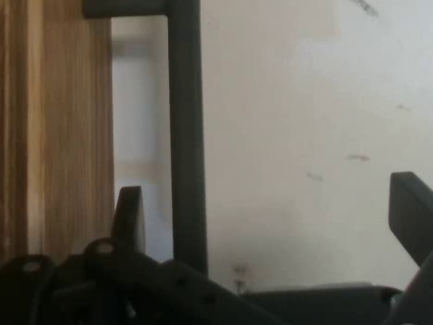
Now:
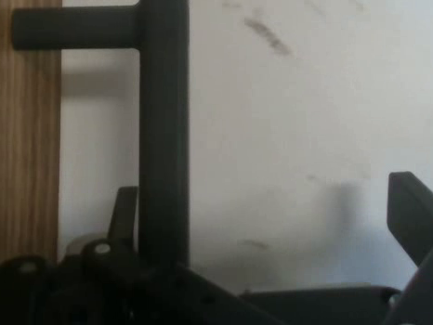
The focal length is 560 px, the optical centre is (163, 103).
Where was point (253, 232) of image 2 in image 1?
[354, 149]
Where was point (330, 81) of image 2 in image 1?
[409, 34]
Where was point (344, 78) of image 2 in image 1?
[420, 31]
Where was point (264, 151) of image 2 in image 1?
[360, 89]
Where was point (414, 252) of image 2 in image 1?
on the gripper
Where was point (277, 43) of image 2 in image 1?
[368, 7]
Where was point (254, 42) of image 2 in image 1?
[349, 7]
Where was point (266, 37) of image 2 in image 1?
[358, 3]
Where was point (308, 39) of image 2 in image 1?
[391, 3]
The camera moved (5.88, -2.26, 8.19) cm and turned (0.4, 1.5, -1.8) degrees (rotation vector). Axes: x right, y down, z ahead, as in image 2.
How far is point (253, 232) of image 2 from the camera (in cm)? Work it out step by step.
Same point in image 1: (354, 149)
Lens distortion: small
Without the rotation = (354, 149) rotated by (-0.4, -1.5, 1.8) degrees = (336, 158)
Shift in x = 336 − 253 = 83 px
Pixels from centre = 336 − 163 = 173 px
Depth = (focal length × move right − pixels from centre × move ahead) ÷ shift = (560 × 5.88 − 173 × 8.19) ÷ 83 = (3292.8 − 1416.87) ÷ 83 = 1875.93 ÷ 83 = 22.6 cm
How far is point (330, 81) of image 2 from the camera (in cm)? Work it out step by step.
Same point in image 1: (409, 34)
Lens distortion: small
Without the rotation = (409, 34) rotated by (-0.4, -1.5, 1.8) degrees = (393, 46)
Shift in x = 393 − 330 = 63 px
Pixels from centre = 393 − 163 = 230 px
Depth = (focal length × move right − pixels from centre × move ahead) ÷ shift = (560 × 5.88 − 230 × 8.19) ÷ 63 = (3292.8 − 1883.7) ÷ 63 = 1409.1 ÷ 63 = 22.4 cm
